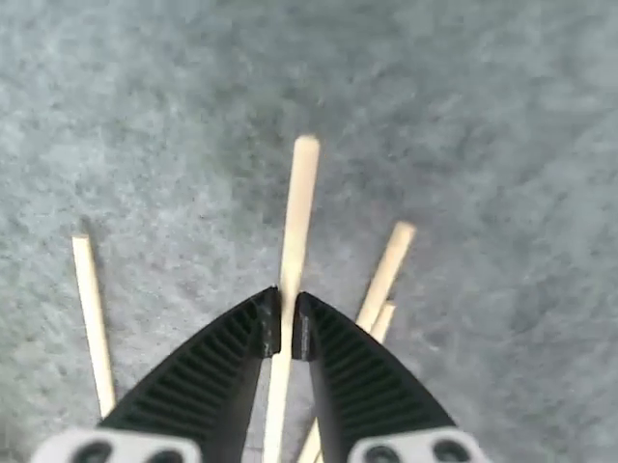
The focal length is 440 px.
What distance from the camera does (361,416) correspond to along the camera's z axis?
0.084 metres

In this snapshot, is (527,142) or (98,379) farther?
(98,379)

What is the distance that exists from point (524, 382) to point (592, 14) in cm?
11.6

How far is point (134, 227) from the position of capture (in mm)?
139

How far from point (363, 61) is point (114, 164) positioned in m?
0.077

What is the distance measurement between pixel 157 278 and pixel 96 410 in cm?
7.2

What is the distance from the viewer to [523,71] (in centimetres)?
11.1

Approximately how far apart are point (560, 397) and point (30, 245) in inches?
7.41

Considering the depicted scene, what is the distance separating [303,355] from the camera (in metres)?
0.113

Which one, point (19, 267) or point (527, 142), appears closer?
point (527, 142)

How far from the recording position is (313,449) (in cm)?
17.6

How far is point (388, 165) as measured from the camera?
0.408ft

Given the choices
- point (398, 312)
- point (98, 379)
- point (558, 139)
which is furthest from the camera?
point (98, 379)

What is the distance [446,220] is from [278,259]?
53 millimetres

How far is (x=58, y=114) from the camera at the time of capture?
0.125m

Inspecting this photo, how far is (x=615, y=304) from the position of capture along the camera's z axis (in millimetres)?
138

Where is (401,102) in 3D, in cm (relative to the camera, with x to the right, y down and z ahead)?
(2.6, -3.3, 11.7)

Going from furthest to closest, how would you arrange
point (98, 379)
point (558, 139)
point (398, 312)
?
point (98, 379) → point (398, 312) → point (558, 139)

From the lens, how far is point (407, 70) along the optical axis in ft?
0.371

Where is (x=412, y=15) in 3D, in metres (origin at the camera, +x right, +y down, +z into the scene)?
(0.027, -0.051, 0.108)

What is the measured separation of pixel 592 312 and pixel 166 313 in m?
0.140

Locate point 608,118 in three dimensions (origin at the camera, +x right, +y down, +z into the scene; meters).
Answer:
(0.079, -0.028, 0.114)

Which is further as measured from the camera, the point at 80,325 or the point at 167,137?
the point at 80,325
